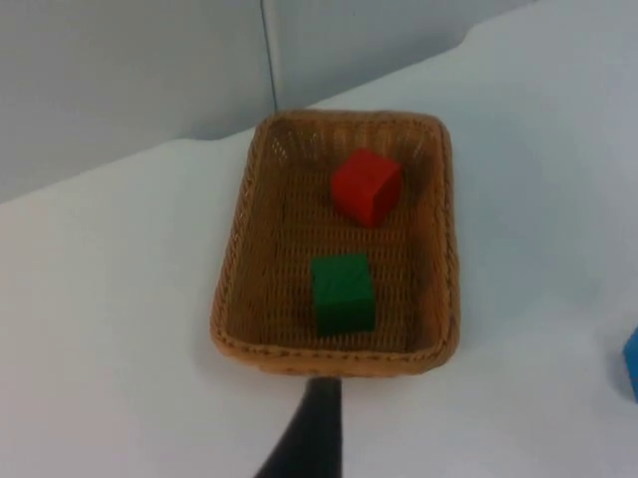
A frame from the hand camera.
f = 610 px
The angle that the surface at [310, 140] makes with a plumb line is 16°.
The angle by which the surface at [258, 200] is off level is 69°.
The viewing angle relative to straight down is 39°.
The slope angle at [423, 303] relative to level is 70°.
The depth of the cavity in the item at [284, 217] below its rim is 5.7 cm.
